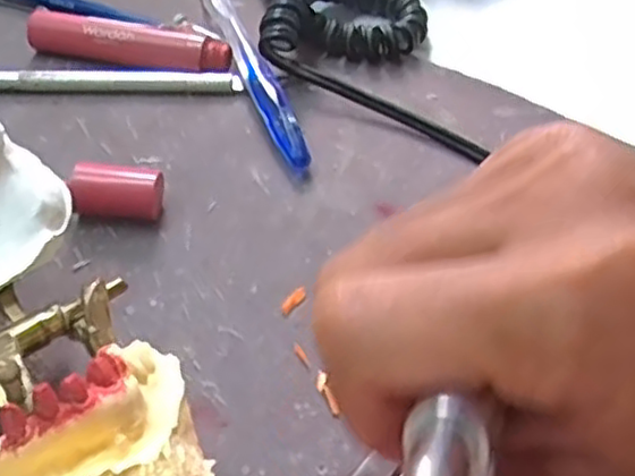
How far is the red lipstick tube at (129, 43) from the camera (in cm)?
32.7
